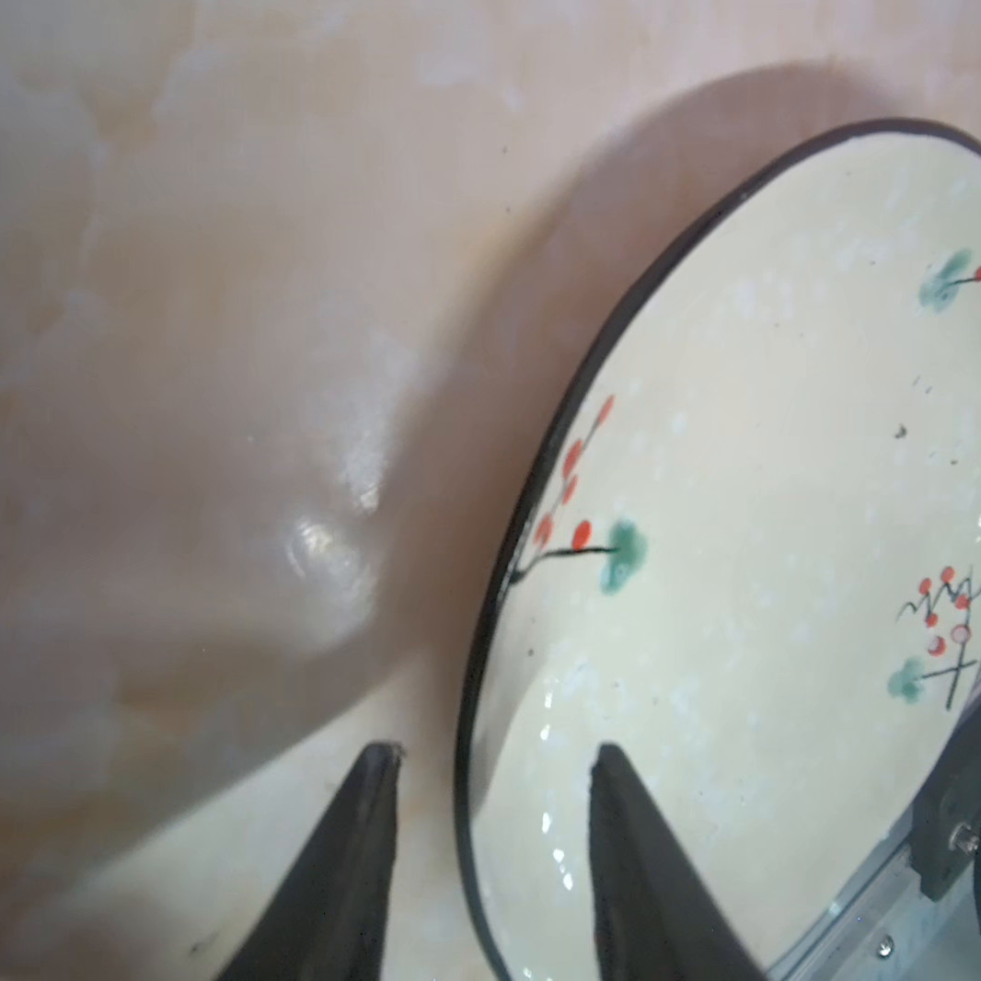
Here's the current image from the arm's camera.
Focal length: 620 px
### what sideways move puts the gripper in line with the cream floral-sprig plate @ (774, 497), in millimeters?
67 mm to the right.

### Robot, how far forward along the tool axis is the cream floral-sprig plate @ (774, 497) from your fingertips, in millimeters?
61 mm.

